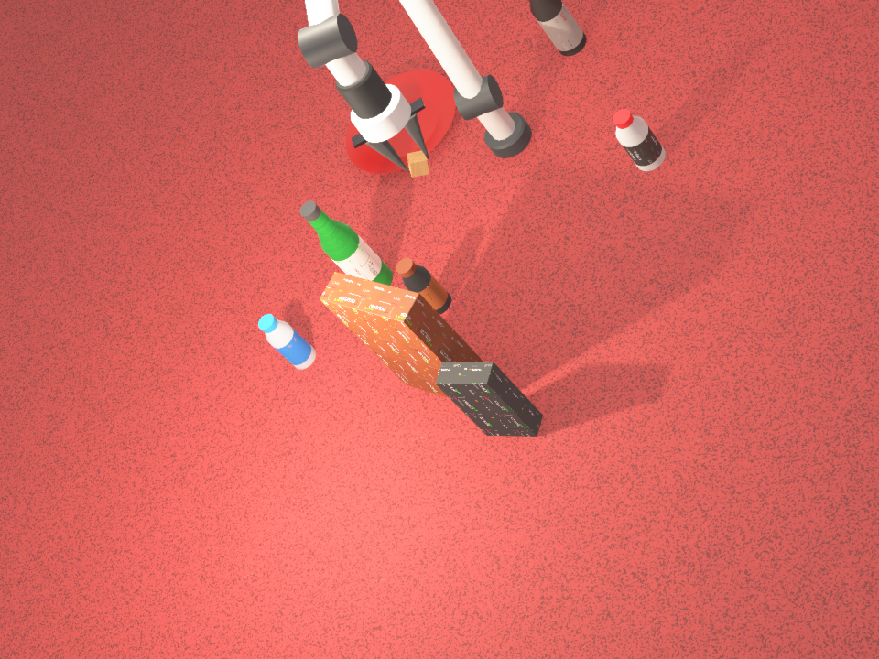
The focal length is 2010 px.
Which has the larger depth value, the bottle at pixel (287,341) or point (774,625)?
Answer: the bottle at pixel (287,341)
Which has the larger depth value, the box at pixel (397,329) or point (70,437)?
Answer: point (70,437)
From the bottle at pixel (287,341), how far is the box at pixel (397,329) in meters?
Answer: 0.39 m
